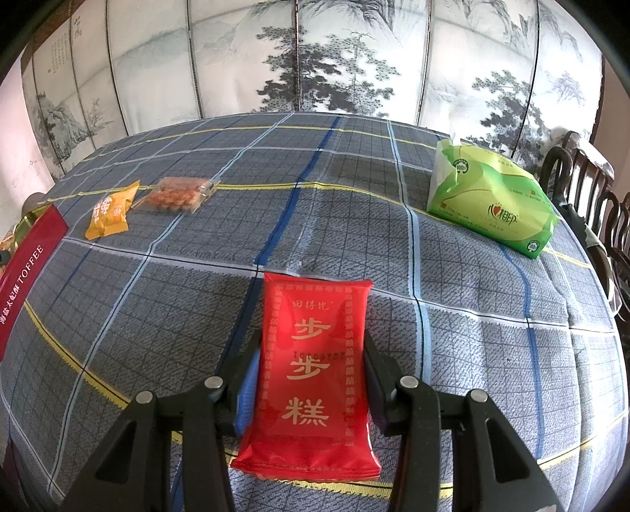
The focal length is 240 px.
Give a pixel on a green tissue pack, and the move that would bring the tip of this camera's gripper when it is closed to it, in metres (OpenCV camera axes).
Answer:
(492, 201), offset (0.154, -0.096, 0.027)

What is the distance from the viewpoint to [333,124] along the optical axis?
15.01 inches

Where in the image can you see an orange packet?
(110, 215)

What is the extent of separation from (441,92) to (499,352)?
102.6 centimetres

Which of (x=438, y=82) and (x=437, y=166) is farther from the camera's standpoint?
(x=438, y=82)

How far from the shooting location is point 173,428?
0.061 meters

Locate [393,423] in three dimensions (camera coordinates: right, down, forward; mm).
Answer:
(26, 48, 63)

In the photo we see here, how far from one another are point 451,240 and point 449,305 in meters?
0.056

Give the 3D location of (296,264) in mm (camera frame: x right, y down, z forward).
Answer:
(-9, -5, 160)

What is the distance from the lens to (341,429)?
8.1 centimetres

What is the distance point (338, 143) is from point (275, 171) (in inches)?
4.68

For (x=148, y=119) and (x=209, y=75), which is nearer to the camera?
(x=209, y=75)

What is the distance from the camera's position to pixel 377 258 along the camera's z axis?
0.530 feet

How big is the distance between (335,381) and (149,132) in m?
0.756

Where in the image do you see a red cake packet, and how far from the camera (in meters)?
(315, 355), 0.102 meters

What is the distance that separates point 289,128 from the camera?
365 millimetres

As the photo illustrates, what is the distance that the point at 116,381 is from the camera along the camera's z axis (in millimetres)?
102

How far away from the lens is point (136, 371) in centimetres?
10.9

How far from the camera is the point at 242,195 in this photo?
220mm

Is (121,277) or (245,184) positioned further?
(245,184)
